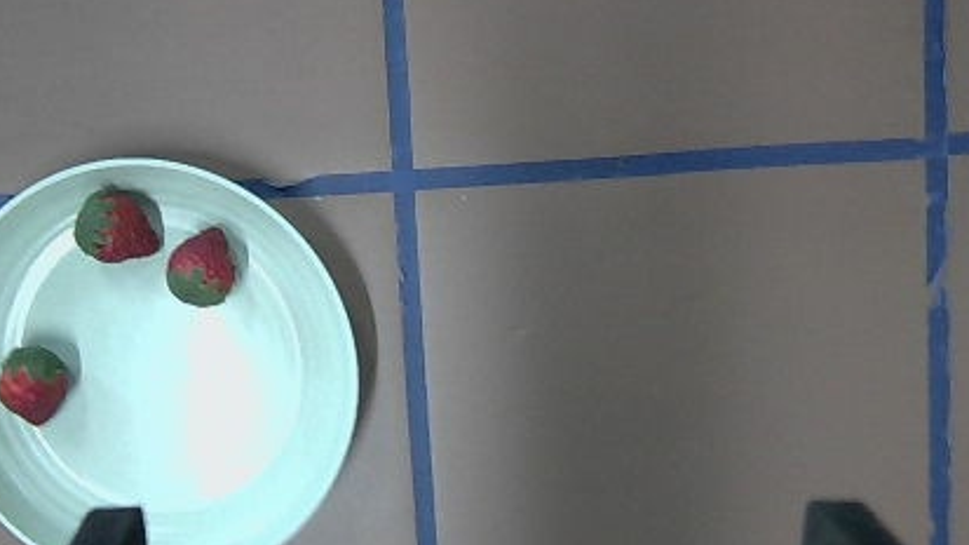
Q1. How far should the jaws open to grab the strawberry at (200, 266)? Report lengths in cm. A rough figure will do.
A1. 3 cm

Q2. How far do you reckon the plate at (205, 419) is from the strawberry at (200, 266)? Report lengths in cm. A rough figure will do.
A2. 8 cm

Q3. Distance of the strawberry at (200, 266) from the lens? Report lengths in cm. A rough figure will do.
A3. 49 cm

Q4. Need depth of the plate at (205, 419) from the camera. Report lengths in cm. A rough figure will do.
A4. 52 cm

